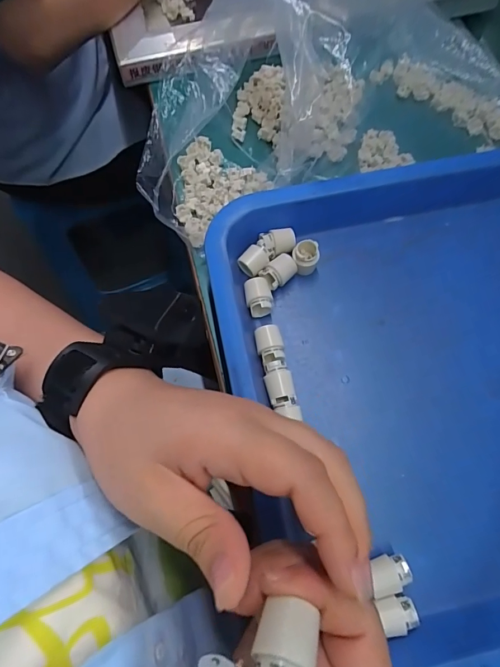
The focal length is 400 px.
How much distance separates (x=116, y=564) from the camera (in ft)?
0.568

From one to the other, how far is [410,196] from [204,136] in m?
0.195

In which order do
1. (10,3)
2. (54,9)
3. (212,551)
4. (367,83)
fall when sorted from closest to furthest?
(212,551), (10,3), (54,9), (367,83)

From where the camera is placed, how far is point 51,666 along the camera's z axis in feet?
0.449

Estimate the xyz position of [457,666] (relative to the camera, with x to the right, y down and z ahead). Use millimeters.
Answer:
(113, 182, 218)

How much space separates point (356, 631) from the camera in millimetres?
140

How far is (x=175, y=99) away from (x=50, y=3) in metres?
0.132

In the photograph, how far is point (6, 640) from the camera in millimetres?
135

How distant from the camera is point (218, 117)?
0.372 metres

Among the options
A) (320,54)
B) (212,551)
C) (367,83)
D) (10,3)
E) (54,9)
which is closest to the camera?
(212,551)

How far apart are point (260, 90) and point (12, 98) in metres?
0.318

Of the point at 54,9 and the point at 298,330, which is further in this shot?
the point at 54,9

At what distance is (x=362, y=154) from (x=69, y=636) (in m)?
0.403

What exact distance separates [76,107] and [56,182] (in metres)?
0.106

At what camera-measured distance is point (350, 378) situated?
1.006 feet

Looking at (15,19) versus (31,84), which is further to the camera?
(31,84)

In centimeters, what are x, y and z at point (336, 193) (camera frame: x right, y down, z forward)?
(7.1, -11.4, 32.5)

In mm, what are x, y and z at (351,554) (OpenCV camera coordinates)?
(34, 73, 133)

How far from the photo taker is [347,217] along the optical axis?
1.133ft

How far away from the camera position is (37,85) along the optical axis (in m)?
0.476

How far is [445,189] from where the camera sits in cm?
34.4

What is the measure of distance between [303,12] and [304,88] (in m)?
0.046
